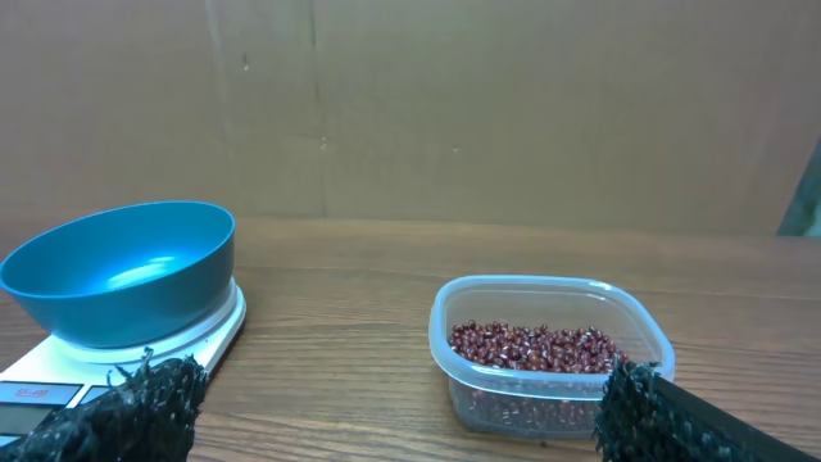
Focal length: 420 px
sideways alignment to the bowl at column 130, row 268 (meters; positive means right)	-0.27
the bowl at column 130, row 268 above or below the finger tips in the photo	above
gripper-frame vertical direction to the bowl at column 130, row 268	down
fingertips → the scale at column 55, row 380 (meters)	0.35
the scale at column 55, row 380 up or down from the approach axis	down
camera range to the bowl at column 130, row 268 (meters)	0.41
